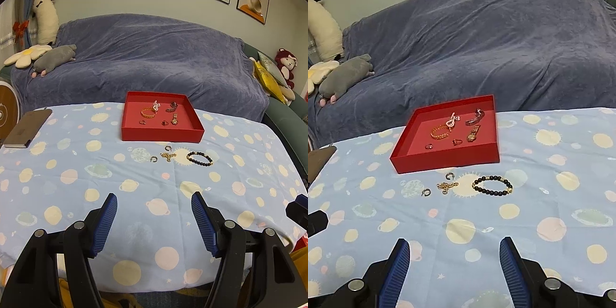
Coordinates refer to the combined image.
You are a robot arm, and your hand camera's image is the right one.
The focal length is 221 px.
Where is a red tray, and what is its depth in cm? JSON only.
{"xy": [445, 164], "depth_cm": 47.3}
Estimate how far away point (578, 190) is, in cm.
35.2
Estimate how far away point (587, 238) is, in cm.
28.6
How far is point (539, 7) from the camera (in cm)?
98.1
